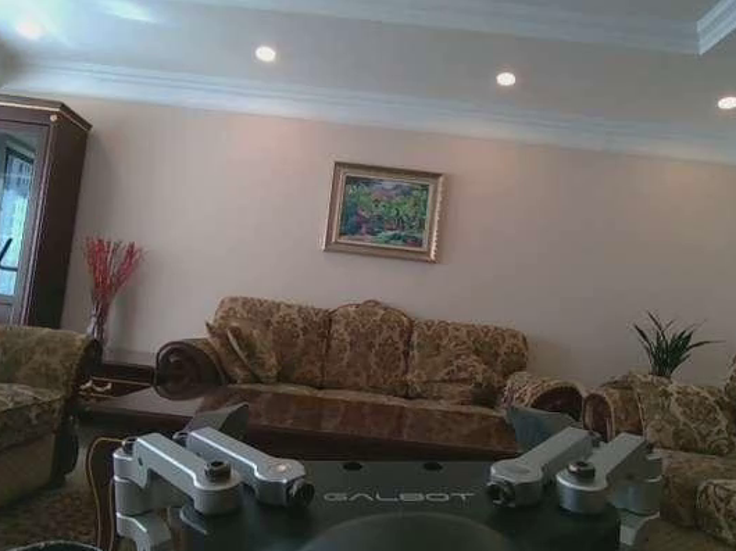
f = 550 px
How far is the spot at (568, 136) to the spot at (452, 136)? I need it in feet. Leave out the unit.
2.6

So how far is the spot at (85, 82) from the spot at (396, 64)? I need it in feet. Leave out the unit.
7.1

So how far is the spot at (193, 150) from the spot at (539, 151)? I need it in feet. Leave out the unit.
7.8

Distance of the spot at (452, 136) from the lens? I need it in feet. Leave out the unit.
12.4

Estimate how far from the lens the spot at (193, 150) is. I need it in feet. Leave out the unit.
12.2

